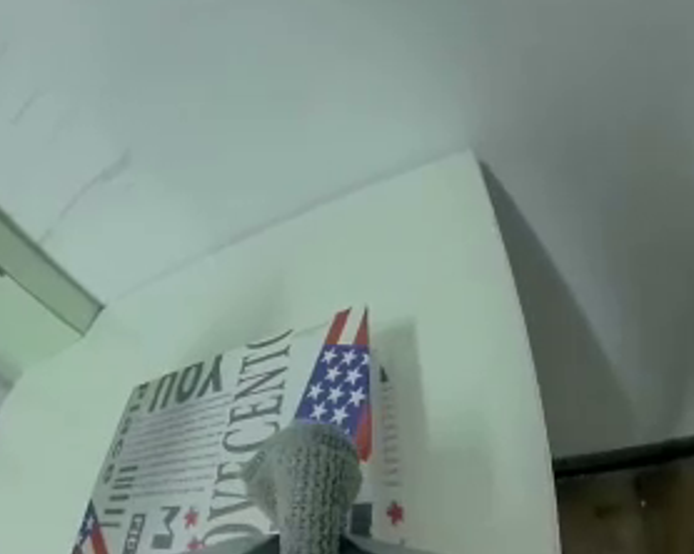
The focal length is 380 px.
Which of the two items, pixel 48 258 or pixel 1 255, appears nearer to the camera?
pixel 1 255

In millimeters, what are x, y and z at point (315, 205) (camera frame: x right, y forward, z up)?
(-29, 364, 68)

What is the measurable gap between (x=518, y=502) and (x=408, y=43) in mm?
302

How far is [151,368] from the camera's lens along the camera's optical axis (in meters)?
0.305

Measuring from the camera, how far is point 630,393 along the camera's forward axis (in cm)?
48.6

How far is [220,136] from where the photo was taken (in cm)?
33.6

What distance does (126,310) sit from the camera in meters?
0.442

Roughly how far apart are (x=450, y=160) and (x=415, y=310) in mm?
162

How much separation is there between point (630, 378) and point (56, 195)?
79.2 cm

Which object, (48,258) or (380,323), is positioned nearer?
(380,323)

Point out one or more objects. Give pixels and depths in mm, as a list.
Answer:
- cloth [310,500]: 85 mm

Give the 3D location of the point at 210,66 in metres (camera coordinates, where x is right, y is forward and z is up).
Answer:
(-0.109, 0.297, 0.181)

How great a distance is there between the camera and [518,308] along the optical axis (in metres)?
0.175

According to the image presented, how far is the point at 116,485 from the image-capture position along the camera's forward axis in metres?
0.156

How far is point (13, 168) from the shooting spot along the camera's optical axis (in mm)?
365

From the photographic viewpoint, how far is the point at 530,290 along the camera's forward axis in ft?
1.308

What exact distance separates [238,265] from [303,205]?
0.085m

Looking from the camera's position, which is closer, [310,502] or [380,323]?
[310,502]
